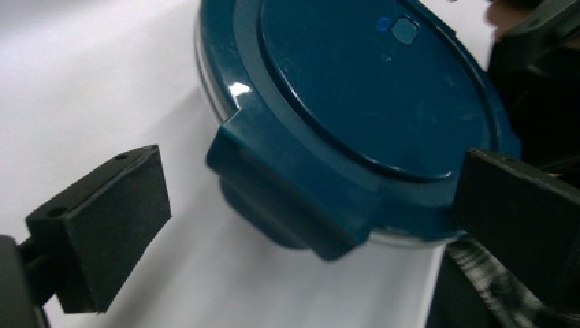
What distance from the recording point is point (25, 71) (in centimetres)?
13.2

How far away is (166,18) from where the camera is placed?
18.0cm

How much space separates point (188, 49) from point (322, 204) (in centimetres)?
14.0

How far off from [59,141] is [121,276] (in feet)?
0.29

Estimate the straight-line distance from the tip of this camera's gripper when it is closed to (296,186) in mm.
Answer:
30

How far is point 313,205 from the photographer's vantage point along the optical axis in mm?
83

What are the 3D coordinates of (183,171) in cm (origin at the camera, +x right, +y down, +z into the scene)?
(-5.0, 0.3, 14.0)

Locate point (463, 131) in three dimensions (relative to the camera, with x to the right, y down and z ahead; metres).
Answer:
(0.067, -0.013, 0.114)

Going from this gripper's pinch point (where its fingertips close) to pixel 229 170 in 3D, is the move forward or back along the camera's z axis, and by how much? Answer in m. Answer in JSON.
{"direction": "back", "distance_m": 0.023}

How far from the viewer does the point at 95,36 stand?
0.15m

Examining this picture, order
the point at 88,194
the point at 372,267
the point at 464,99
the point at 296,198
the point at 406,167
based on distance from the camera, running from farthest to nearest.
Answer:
the point at 372,267
the point at 464,99
the point at 406,167
the point at 296,198
the point at 88,194

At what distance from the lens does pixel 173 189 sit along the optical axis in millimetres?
134

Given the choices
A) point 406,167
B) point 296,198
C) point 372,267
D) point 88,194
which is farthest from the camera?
point 372,267

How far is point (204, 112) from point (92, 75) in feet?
0.18

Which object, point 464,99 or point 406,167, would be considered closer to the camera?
point 406,167

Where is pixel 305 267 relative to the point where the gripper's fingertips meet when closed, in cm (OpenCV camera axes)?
(-0.2, 4.7, 3.1)

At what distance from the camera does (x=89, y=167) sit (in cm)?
12.4

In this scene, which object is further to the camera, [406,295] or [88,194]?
[406,295]

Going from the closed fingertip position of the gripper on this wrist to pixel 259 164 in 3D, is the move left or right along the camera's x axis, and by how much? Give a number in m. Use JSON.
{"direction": "left", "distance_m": 0.019}

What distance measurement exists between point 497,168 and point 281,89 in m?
0.06

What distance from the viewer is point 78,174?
12.2 centimetres

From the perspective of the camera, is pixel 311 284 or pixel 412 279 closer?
pixel 311 284

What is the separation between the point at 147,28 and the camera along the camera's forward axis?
17.1 cm

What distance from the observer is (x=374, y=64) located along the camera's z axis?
0.347ft

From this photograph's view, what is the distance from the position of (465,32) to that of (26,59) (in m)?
0.41

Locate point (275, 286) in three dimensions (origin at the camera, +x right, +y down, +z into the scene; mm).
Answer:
(-7, 55, 132)
